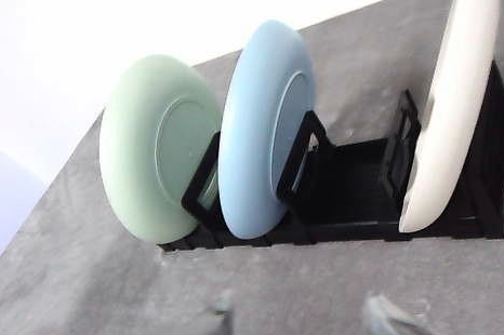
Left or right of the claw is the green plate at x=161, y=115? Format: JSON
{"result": "left"}
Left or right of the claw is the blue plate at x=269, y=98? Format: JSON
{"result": "left"}
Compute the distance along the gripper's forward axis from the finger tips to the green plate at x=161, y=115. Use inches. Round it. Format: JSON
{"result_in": 14}
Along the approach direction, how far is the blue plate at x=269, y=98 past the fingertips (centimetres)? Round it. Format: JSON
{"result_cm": 26}
